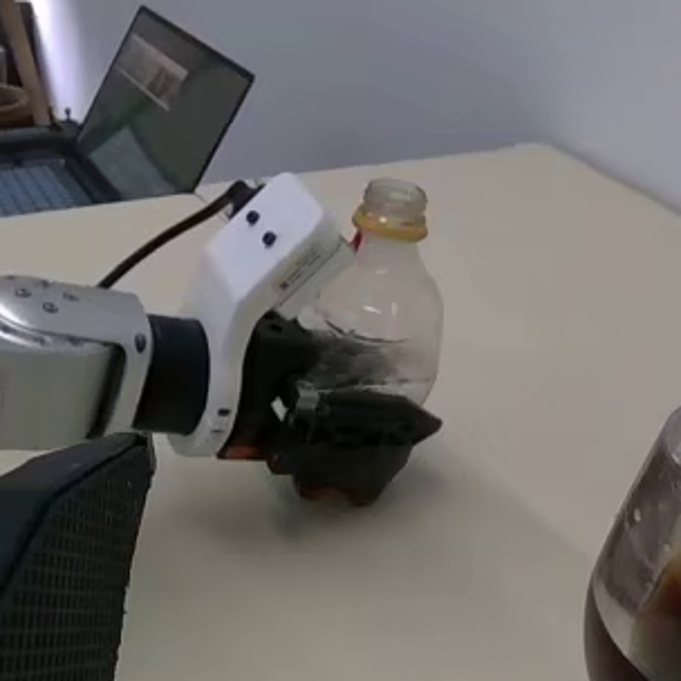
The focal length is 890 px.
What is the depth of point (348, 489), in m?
0.42
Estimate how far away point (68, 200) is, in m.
1.01
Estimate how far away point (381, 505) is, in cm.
43.4
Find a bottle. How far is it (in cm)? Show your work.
Position in the image: (379, 308)
Opposite edges: (365, 388), (391, 179)
Span in the image = sqrt((391 - 365)**2 + (388 - 179)**2) = 211 px
True span ~ 9.4 cm
Depth = focal length * true span / span in the image = 890 * 9.4 / 211 = 39.6 cm
